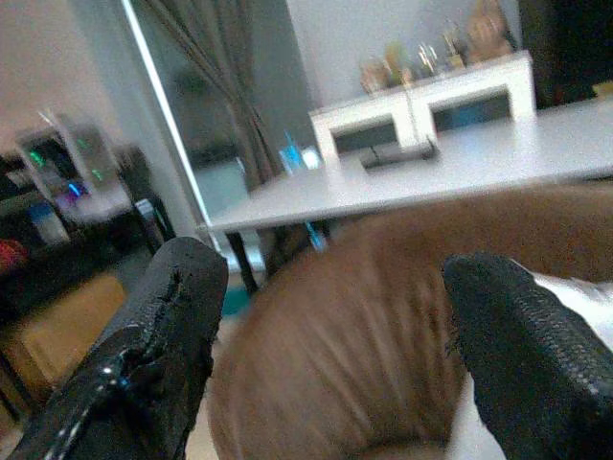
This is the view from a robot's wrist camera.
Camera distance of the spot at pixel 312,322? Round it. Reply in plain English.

Maybe 0.61 m.

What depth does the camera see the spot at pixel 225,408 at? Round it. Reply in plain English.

I'd say 0.57 m.

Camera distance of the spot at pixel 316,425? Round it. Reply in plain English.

It's about 0.59 m away.

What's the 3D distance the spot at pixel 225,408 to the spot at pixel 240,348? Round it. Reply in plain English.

I get 0.09 m.

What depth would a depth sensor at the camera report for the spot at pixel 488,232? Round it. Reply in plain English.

Its depth is about 0.56 m.

